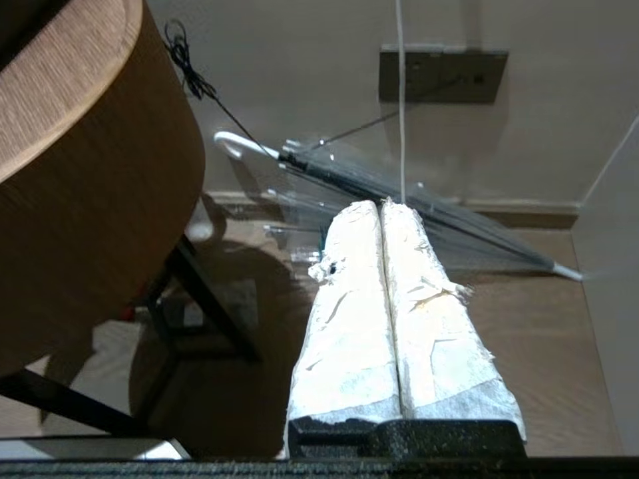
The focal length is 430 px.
How far do you reckon the spot at column 172, row 305 is from the wooden floor at column 532, row 345? Answer: 680 mm
What distance separates the spot at column 26, row 323 from the camera? Answer: 318 mm
The spot at column 219, row 25 vs the wooden floor at column 532, row 345: is the first one nearer the camera? Answer: yes
Of the spot at column 602, row 448 and the spot at column 172, row 305, which sits deeper in the scene? Answer: the spot at column 172, row 305
Find the depth of the spot at column 306, row 213. Answer: 800 mm
